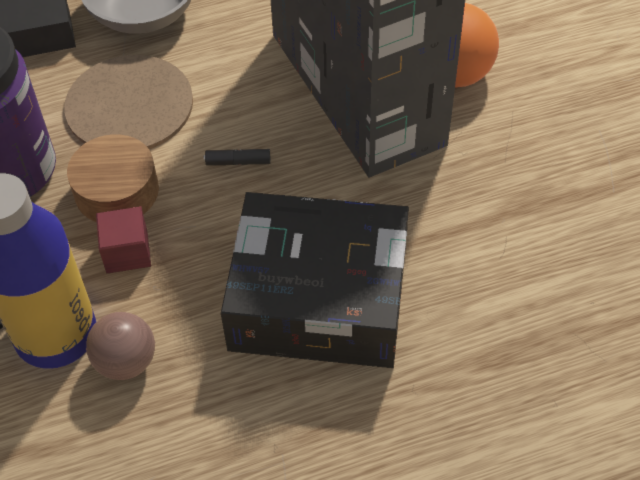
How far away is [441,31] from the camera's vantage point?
65.0 cm

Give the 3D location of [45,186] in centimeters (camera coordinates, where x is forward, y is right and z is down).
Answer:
(73.3, -18.5, -3.6)

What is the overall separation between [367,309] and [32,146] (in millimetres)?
245

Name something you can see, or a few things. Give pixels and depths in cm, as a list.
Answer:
- coaster (129, 100): 77.1 cm
- ball (120, 345): 61.8 cm

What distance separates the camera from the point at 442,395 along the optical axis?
0.64 m

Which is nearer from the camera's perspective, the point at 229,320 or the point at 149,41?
the point at 229,320

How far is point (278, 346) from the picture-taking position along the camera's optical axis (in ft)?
2.11

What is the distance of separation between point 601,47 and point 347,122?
211 mm

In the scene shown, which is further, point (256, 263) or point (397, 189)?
point (397, 189)

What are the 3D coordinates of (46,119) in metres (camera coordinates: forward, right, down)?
(0.767, -0.193, -0.085)

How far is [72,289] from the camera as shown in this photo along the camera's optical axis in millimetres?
613

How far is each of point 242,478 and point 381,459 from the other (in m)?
0.08

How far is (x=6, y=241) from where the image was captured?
1.847ft

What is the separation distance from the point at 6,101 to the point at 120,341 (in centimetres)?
16.3

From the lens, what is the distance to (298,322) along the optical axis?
0.62 metres

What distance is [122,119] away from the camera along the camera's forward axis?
2.496 feet

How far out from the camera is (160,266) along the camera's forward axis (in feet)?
2.28

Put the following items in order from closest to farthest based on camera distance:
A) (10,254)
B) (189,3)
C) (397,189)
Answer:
(10,254)
(397,189)
(189,3)
